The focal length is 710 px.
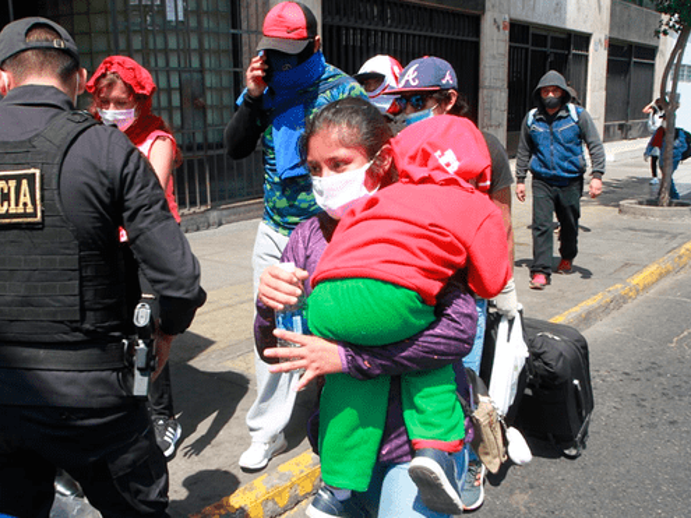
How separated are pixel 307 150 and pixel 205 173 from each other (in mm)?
7035

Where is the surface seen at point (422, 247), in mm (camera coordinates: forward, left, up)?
(1802, -194, 28)

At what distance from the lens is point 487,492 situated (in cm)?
338

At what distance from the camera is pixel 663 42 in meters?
25.9

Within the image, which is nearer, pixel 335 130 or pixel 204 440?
pixel 335 130

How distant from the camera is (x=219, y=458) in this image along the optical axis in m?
3.36

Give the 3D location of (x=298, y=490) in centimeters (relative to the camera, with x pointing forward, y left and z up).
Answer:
(323, 22, -106)

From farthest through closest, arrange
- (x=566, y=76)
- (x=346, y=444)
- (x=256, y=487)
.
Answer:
(x=566, y=76), (x=256, y=487), (x=346, y=444)

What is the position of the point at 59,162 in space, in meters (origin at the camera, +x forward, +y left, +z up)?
(1.83, 0.75, 0.25)

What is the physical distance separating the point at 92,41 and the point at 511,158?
39.3ft

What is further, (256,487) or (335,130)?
(256,487)

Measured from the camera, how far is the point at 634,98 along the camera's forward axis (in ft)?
81.1

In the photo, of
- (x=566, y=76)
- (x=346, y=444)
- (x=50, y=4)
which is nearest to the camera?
(x=346, y=444)

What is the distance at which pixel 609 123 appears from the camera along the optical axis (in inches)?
916

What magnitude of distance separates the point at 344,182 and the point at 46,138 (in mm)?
831

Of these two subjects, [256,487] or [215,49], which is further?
[215,49]

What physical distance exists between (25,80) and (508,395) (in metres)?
2.28

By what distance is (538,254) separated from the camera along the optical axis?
6.75 meters

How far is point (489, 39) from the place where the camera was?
1463 centimetres

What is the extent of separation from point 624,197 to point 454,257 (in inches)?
478

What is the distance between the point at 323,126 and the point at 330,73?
130 centimetres

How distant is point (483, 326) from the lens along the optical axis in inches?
128

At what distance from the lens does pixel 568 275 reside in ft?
23.6
